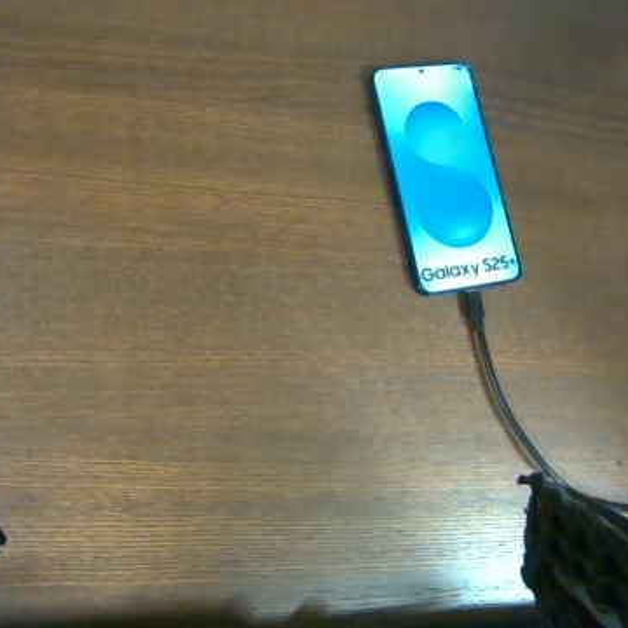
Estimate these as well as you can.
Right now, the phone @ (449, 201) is 323 mm from the gripper tips.
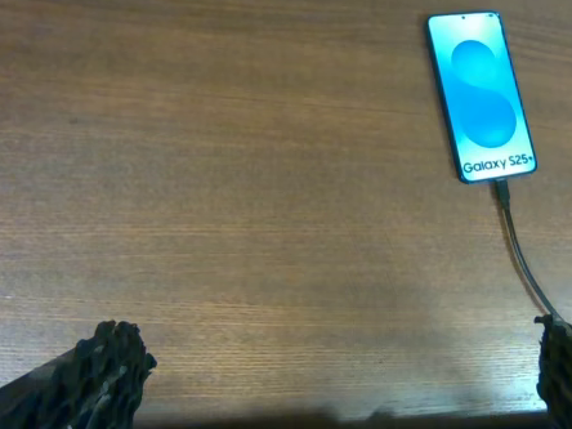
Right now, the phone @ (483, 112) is 324 mm from the gripper tips.
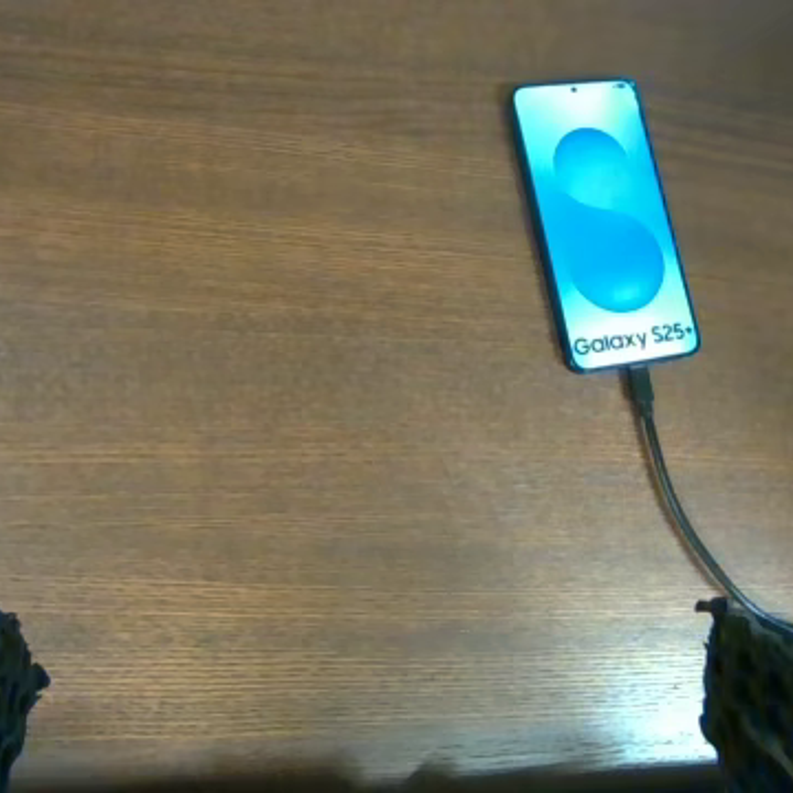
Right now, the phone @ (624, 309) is 313 mm from the gripper tips.
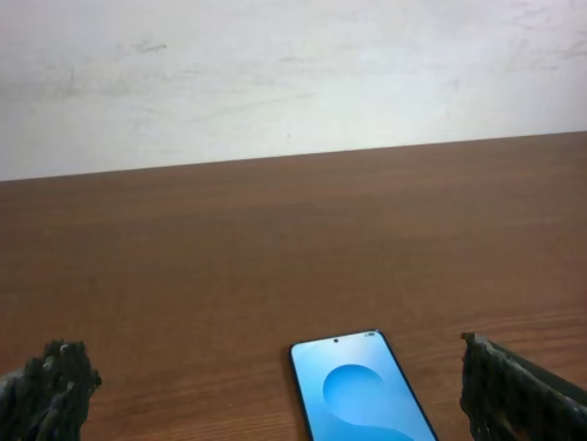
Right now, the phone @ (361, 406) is 202 mm from the gripper tips.
